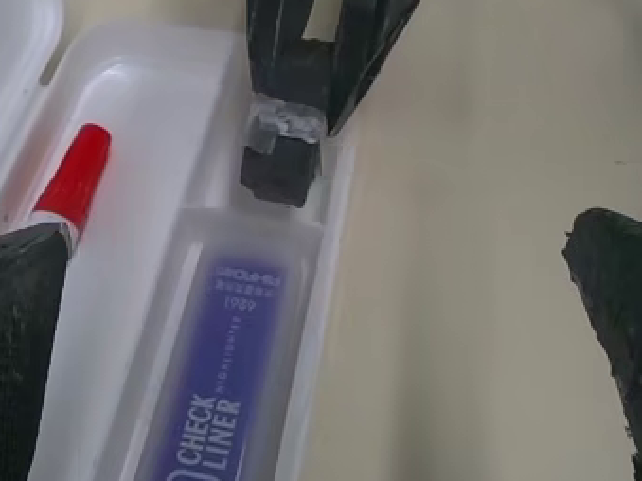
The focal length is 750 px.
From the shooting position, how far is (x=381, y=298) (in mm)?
189

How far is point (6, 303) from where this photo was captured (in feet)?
0.26

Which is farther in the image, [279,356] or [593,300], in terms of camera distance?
[279,356]

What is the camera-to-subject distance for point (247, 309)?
17.2 centimetres

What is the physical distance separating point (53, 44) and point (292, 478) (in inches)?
5.46

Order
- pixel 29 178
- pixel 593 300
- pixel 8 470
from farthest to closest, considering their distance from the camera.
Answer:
pixel 29 178 > pixel 593 300 > pixel 8 470

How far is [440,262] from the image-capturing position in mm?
195

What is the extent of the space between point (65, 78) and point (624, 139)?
16.2 centimetres

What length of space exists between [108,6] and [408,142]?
0.11 m

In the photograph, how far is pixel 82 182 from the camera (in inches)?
7.62

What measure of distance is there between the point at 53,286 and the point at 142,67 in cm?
14.3

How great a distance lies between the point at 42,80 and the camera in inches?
8.78

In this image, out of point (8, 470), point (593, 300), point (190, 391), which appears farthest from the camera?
point (190, 391)

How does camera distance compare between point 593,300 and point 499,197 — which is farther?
point 499,197

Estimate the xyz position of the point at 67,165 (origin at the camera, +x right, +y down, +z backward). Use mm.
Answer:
(-68, -20, -196)

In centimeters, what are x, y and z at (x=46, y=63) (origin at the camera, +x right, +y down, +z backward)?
(-8.1, -5.2, -21.1)

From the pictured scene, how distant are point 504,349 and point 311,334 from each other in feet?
0.15

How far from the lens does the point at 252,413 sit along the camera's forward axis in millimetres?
161

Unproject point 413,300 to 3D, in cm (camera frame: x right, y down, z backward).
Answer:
(2.3, 1.4, -18.9)

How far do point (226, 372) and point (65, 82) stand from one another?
0.10 metres

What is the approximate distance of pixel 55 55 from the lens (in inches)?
9.01

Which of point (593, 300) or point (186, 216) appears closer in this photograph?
point (593, 300)

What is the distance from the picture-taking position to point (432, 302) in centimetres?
18.9
